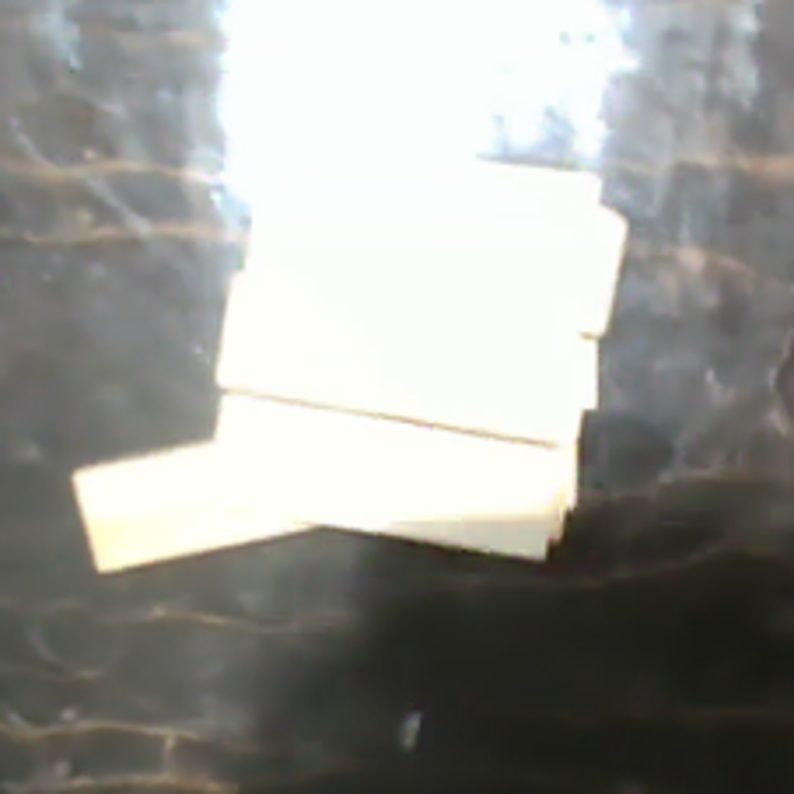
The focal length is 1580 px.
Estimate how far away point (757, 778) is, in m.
0.434
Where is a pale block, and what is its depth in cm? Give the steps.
Position in the image: (173, 501)
Opposite edges: (175, 448), (197, 550)
Size in pixels = sqrt((197 - 175)^2 + (550 - 448)^2) = 104 px
Physical size: about 2.5 cm
Distance from the camera = focal length * physical size / size in pixels = 1580 * 2.5 / 104 = 38.0 cm
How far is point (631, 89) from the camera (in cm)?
40.1
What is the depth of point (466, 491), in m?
0.347
